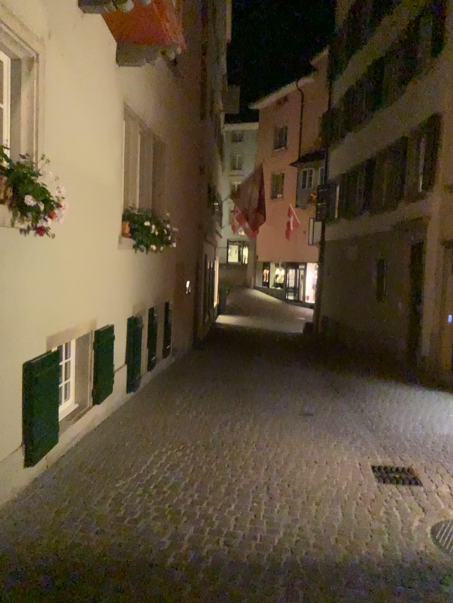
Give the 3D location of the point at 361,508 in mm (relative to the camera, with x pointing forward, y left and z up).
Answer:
(3846, -1031, -1631)

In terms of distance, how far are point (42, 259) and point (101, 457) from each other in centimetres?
186

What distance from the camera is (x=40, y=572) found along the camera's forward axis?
9.06 ft

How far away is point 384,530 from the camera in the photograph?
3.54m

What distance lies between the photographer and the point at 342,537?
3385mm

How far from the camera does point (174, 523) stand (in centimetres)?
342

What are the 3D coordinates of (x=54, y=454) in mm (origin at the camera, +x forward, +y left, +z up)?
(4449, 1508, -1409)

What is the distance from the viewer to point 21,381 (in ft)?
12.2

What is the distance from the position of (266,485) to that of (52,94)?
361 cm

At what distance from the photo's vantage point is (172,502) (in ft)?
12.3

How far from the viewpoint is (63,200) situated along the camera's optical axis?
14.7 ft

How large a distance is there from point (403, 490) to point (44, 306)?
3.37 meters

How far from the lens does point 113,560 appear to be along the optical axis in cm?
293

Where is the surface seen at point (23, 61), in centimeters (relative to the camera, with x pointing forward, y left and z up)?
(381, 152, 177)

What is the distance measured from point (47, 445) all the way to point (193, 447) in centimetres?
141

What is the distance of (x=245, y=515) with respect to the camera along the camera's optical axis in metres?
3.59
